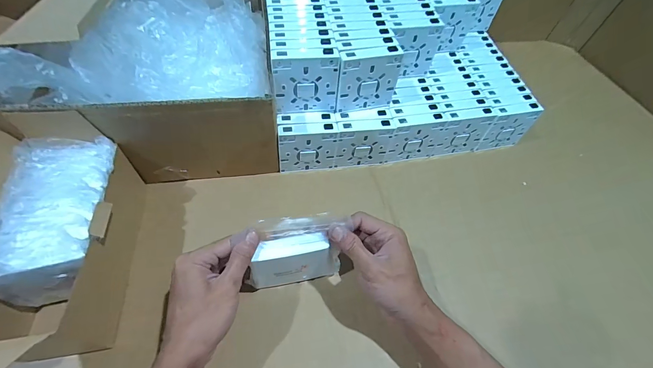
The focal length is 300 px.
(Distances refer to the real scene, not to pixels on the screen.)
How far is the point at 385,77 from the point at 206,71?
253 mm

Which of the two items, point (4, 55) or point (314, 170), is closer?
point (4, 55)

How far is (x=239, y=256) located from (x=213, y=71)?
0.905 feet

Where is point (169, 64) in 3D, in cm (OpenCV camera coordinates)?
(-22.6, -17.2, 43.1)

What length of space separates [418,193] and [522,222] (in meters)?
0.168

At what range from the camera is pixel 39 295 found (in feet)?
1.056

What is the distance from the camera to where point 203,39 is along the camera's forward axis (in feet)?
1.493

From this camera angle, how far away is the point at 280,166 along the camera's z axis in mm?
472

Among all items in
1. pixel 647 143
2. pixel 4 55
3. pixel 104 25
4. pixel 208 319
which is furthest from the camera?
pixel 647 143

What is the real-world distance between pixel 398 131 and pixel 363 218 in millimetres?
184

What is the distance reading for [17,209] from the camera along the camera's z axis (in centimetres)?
30.8

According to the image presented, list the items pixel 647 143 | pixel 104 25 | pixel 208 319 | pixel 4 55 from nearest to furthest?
pixel 208 319 < pixel 4 55 < pixel 104 25 < pixel 647 143

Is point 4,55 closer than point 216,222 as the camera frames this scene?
Yes

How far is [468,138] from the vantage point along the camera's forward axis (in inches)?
20.09

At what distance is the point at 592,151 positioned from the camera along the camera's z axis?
0.742 m

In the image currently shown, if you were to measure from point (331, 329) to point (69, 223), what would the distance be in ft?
0.983

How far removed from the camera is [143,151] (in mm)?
397

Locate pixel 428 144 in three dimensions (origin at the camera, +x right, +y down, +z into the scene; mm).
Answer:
(169, -66, 498)

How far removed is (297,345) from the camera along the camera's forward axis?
34.2cm

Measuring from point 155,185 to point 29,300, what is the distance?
7.32 inches

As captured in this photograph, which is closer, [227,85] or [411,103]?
[227,85]

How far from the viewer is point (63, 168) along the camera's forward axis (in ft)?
1.086

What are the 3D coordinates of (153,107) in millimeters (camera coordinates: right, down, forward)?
(-196, -86, 340)
